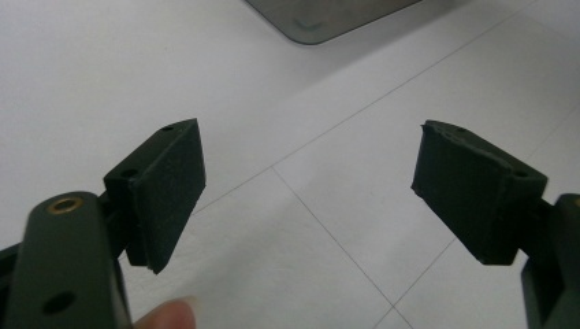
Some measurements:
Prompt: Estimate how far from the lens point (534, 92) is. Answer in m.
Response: 0.229 metres.

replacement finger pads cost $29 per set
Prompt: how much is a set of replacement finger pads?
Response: $29

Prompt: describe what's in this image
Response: Two dark gripper jaws are open over a pale surface with thin lines, with a fingertip at the bottom edge and part of a grey rounded-corner object at the top.

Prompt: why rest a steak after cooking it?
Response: Resting helps the meat hold on to its juices when you cut it.

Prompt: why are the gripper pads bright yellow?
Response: They aren't yellow, they're dark, nearly black.

